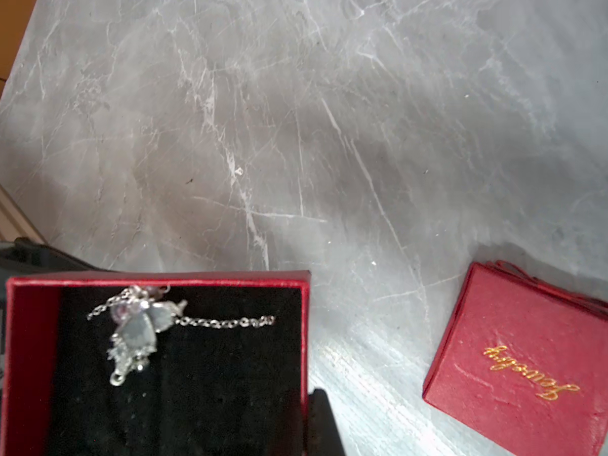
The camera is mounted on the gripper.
Depth to the point at column 114, row 131, please. Give it in centimeters.
That's 36.3 cm.
Depth to the point at column 114, row 314, please. Give it in centimeters.
That's 10.3 cm.
Depth to the point at column 18, row 53, please. Give it in centimeters.
That's 44.4 cm.
Depth to the point at column 177, row 175, please. Give it in centimeters.
That's 32.5 cm.
Depth to the point at column 302, row 15, please. Give it in centimeters.
That's 27.4 cm.
Depth to the point at column 27, row 210, please. Give it in centimeters.
That's 42.2 cm.
How far away does the point at column 126, row 392 sit from the point where this was shot, in centimeters?
Somewhere near 10.3 cm.
